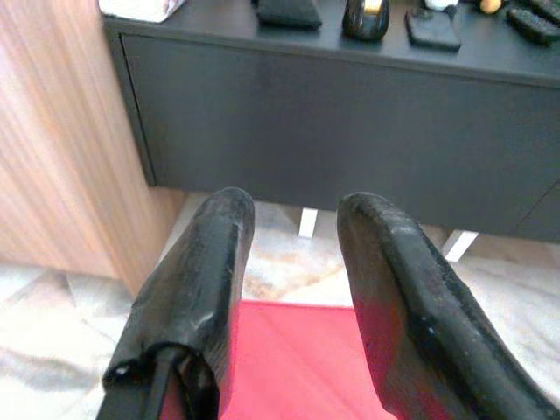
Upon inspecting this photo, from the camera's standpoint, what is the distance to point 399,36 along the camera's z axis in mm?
581

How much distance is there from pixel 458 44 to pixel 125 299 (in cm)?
85.6

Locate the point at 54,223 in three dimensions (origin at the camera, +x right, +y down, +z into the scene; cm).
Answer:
(-40.7, 3.1, 64.7)

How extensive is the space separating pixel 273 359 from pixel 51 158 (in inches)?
17.05

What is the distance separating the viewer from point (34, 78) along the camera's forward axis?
1.406 feet

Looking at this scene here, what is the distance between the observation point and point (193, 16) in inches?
22.54

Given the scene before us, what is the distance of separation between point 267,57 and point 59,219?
462 millimetres

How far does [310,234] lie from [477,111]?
21.52 inches

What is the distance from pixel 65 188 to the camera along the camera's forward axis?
0.565 meters

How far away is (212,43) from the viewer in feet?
1.762

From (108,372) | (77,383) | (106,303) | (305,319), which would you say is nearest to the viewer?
(108,372)

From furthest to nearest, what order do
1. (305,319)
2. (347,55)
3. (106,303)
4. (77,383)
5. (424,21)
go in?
(106,303), (77,383), (424,21), (347,55), (305,319)

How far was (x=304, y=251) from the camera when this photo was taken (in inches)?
38.60

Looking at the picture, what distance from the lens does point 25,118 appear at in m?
0.466

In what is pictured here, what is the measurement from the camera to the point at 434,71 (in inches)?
21.00

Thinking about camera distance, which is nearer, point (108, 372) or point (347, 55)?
point (108, 372)

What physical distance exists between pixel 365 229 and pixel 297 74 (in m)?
0.528

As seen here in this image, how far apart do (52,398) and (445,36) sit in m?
0.981

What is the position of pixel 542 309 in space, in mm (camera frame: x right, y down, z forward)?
(682, 263, 895)

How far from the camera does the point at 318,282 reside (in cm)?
91.8

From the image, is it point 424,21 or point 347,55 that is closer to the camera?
point 347,55

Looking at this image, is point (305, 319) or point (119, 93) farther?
point (119, 93)

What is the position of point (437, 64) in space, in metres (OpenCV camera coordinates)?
(0.243, -0.214, 0.527)
